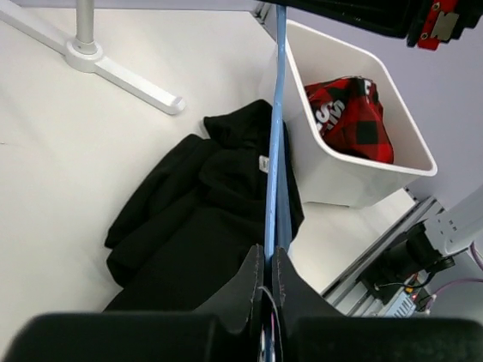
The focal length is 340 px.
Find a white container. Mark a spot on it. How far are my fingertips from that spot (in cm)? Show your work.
Where the fingertips would meet: pixel (269, 252), depth ≈ 14.9 cm
White container: pixel (333, 177), depth ≈ 54.5 cm
Ahead = object depth - fingertip depth = 54.5 - 14.9 = 39.6 cm
Right of the fingertips ≈ 9.8 cm
Down from the fingertips ≈ -7.0 cm
Distance = √(ahead² + right² + down²) = √(39.6² + 9.8² + (-7.0)²) = 41.4 cm
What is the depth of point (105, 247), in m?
0.434
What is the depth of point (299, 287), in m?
0.095
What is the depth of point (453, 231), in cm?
49.1
